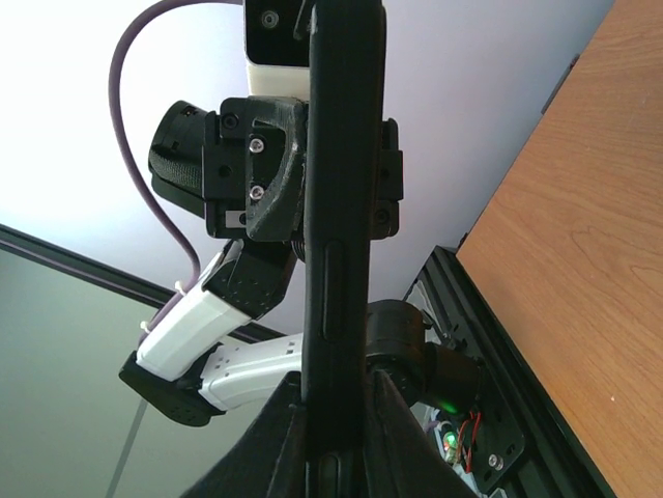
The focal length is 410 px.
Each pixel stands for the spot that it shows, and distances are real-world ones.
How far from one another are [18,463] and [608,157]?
1.382 metres

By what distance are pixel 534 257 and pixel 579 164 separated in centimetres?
10.8

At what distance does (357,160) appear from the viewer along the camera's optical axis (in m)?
0.070

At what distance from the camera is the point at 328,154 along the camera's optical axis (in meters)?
0.069

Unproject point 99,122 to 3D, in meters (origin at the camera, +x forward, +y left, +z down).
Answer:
(0.625, 0.360, -0.193)

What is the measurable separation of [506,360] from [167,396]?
0.366 meters

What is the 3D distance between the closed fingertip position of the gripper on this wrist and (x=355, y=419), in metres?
0.019

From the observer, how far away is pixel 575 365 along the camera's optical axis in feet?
1.064

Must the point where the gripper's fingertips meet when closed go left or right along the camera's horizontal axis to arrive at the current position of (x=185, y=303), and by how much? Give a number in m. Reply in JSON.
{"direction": "left", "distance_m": 0.139}

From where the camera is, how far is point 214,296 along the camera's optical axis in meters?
0.352

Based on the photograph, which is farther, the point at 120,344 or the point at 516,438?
the point at 120,344

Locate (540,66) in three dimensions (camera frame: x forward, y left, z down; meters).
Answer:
(0.576, -0.300, -0.258)

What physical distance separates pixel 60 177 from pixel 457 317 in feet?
2.159

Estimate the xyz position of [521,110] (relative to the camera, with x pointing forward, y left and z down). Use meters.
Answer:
(0.600, -0.284, -0.204)

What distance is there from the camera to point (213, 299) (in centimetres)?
35.5

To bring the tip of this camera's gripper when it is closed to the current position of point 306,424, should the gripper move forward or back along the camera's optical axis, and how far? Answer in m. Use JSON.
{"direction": "back", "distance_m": 0.022}

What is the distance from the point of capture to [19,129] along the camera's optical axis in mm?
630

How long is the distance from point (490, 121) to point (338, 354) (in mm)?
621

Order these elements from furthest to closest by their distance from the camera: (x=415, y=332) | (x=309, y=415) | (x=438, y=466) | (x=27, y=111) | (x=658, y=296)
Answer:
(x=27, y=111) > (x=415, y=332) > (x=658, y=296) > (x=309, y=415) > (x=438, y=466)

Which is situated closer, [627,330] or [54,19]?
[627,330]

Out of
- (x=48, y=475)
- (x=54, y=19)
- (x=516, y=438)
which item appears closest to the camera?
(x=516, y=438)

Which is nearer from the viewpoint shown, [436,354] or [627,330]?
[627,330]

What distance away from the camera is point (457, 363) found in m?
0.403

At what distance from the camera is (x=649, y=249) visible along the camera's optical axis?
0.304 m

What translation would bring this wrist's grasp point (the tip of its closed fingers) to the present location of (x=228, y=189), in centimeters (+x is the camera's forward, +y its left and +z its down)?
(11.3, 5.4, -6.2)

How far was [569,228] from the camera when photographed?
1.304 feet

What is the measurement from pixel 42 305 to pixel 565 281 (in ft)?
3.020
